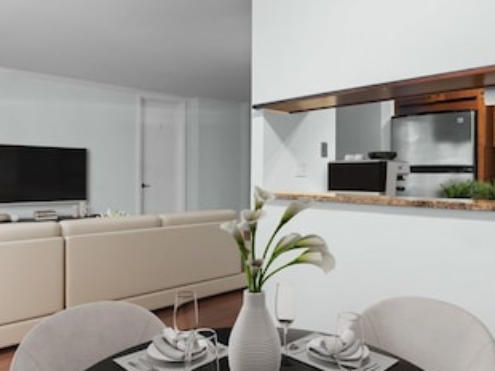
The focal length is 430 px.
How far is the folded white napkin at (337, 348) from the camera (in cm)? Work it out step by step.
Opposite edges: (307, 350), (363, 343)
Real size ≈ 16.3 cm
Size in pixels = √((363 − 307)² + (350 − 343)²) = 56 px
Distance = focal length × real size ÷ size in pixels = 430 × 16.3 ÷ 56 = 125.2 cm
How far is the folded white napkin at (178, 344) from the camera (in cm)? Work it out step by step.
Opposite edges: (150, 344), (199, 344)
Real size ≈ 14.5 cm
Size in pixels = 199 − 150 = 49 px
Distance = focal length × real size ÷ size in pixels = 430 × 14.5 ÷ 49 = 127.2 cm
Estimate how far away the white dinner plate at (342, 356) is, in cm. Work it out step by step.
Opposite edges: (307, 353), (371, 355)
Real size ≈ 18.6 cm
Size in pixels = √((371 − 307)² + (355 − 353)²) = 64 px
Distance = focal length × real size ÷ size in pixels = 430 × 18.6 ÷ 64 = 125.0 cm
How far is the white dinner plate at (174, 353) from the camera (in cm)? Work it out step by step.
Opposite edges: (147, 346), (203, 355)
Real size ≈ 16.3 cm
Size in pixels = √((203 − 147)² + (355 − 346)²) = 57 px
Distance = focal length × real size ÷ size in pixels = 430 × 16.3 ÷ 57 = 123.0 cm
